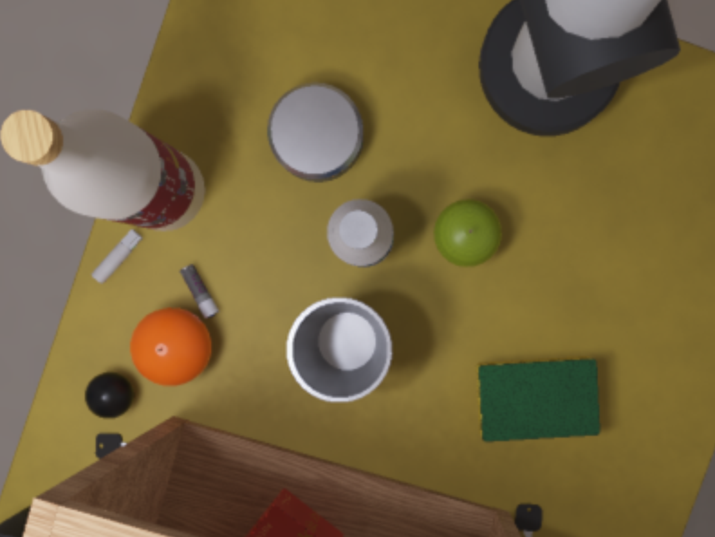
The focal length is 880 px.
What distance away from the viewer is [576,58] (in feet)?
1.943

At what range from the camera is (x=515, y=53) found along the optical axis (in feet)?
2.513

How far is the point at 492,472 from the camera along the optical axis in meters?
0.815

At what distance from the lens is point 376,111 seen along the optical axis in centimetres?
82.6

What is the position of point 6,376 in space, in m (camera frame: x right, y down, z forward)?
(-0.697, 0.218, 1.787)

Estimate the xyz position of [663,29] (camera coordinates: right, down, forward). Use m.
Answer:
(0.205, -0.159, 0.589)

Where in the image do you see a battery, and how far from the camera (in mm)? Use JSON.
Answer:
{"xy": [199, 292], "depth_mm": 816}

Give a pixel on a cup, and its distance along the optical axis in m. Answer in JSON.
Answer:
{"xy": [340, 349], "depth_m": 0.820}

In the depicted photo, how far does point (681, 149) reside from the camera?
31.96 inches

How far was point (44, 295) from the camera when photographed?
1.786 m

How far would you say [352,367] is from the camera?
2.687 ft

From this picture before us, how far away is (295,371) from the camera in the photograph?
71.7 cm

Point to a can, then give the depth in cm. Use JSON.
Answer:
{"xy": [316, 132], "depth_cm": 79.3}

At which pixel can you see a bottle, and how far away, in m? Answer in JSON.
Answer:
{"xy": [360, 234], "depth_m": 0.704}
